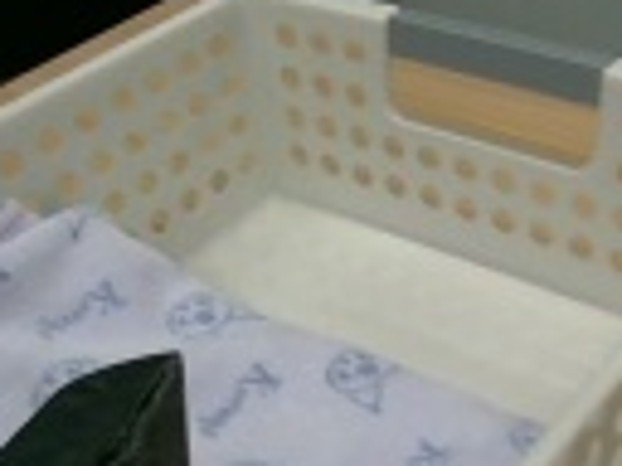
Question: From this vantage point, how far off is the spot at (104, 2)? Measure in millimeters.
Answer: It's 1228mm away.

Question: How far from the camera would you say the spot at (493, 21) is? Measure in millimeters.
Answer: 1550mm from the camera.

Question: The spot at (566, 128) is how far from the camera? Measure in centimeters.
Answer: Around 44.1cm.

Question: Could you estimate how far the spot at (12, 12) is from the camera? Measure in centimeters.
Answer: 114.3cm or so.

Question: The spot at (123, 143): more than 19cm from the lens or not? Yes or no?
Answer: Yes.

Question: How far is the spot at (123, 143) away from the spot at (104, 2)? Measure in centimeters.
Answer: Best guess: 90.8cm.

